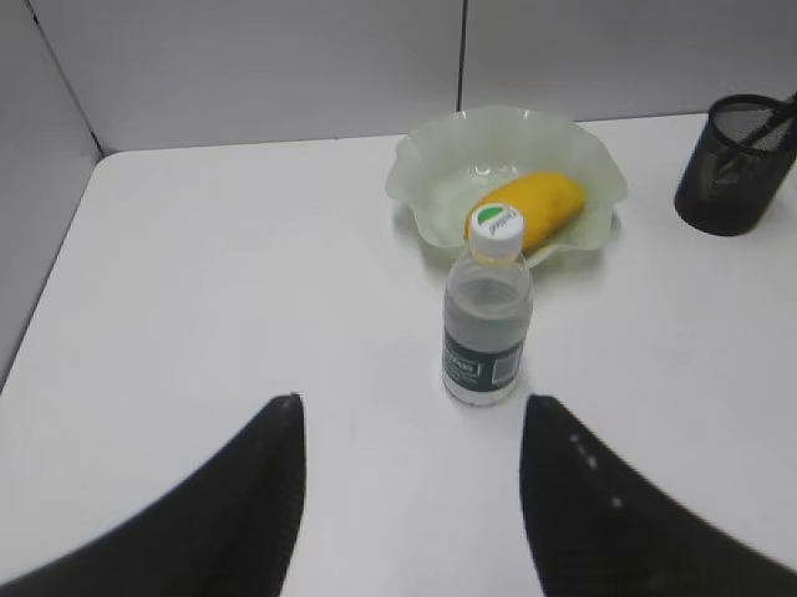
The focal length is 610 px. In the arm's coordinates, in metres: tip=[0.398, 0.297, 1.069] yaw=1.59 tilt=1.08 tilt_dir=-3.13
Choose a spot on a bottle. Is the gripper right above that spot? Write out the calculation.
Bottle: at (486, 312)
Where the gripper would land: below the image
Gap right in the image ≈ 0.053 m
Gap up in the image ≈ 0.178 m
Image right, in the arm's axes = (cos(yaw), sin(yaw)) = (cos(1.59), sin(1.59)) = (-0.019, 1.000)
Image up, in the arm's axes = (-sin(yaw), cos(yaw)) = (-1.000, -0.019)
Move = gap right × image right + gap up × image up = 0.053 × (-0.019, 1.000) + 0.178 × (-1.000, -0.019) = (-0.179, 0.050) m
Goal = tip + move = (0.398, 0.297) + (-0.179, 0.050) = (0.219, 0.347) m
Distance to move = √((-0.179)² + 0.050²) = 0.186 m
Lined up (within 0.02 m)? 0.186 ≥ 0.02, so no
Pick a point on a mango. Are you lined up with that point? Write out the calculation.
Mango: at (534, 207)
Where the gripper would land: below the image
Gap right in the image ≈ 0.117 m
Gap up in the image ≈ 0.343 m
Image right, in the arm's axes = (cos(yaw), sin(yaw)) = (cos(1.59), sin(1.59)) = (-0.019, 1.000)
Image up, in the arm's axes = (-sin(yaw), cos(yaw)) = (-1.000, -0.019)
Move = gap right × image right + gap up × image up = 0.117 × (-0.019, 1.000) + 0.343 × (-1.000, -0.019) = (-0.345, 0.110) m
Goal = tip + move = (0.398, 0.297) + (-0.345, 0.110) = (0.053, 0.407) m
Distance to move = √((-0.345)² + 0.110²) = 0.362 m
Lined up (within 0.02 m)? 0.362 ≥ 0.02, so no
